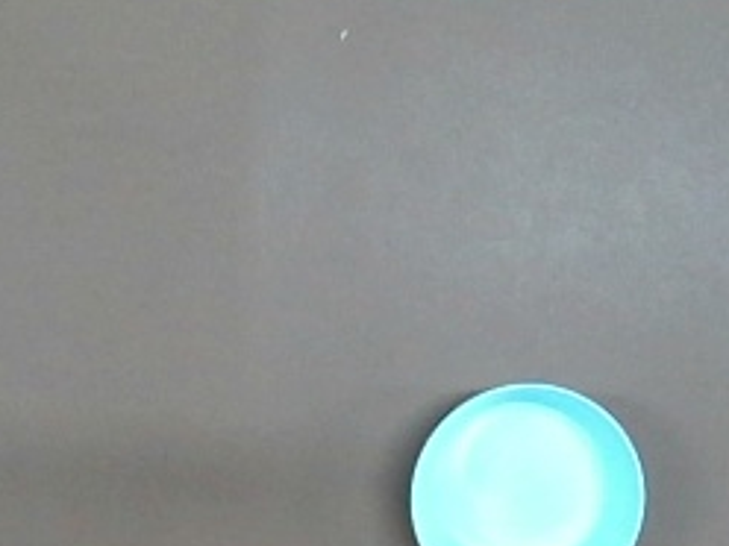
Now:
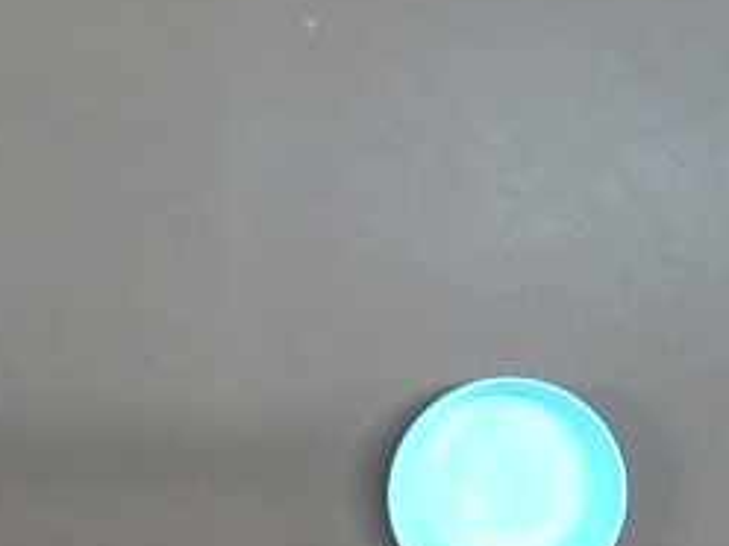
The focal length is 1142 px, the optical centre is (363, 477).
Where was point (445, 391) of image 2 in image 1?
[467, 397]
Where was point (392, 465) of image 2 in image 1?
[414, 469]
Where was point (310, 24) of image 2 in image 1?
[344, 34]
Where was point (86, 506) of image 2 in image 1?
[110, 501]
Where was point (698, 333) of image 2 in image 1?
[716, 344]
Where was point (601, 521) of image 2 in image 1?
[617, 526]
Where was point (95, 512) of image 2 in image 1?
[118, 507]
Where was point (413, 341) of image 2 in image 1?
[436, 346]
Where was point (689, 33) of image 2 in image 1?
[714, 52]
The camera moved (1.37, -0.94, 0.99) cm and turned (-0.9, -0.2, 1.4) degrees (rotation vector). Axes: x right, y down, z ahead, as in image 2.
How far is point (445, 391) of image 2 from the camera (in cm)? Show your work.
Match in image 1: (467, 397)
Lens distortion: small
With the camera's turn undone = (467, 397) rotated by (0.9, 0.2, -1.4) degrees = (469, 376)
Shift in x = 469 - 445 = 24 px
Pixels from centre = 469 - 363 = 106 px
Depth = (focal length * move right - pixels from centre * move ahead) / shift = (1142 * 1.37 - 106 * 0.99) / 24 = (1564.54 - 104.94) / 24 = 1459.6 / 24 = 60.8 cm
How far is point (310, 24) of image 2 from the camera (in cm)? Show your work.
Match in image 1: (344, 34)
Lens distortion: small
With the camera's turn undone = (344, 34) rotated by (0.9, 0.2, -1.4) degrees = (337, 14)
Shift in x = 337 - 310 = 27 px
Pixels from centre = 337 - 363 = -26 px
Depth = (focal length * move right - pixels from centre * move ahead) / shift = (1142 * 1.37 - (-26) * 0.99) / 27 = (1564.54 - (-25.74)) / 27 = 1590.28 / 27 = 58.9 cm
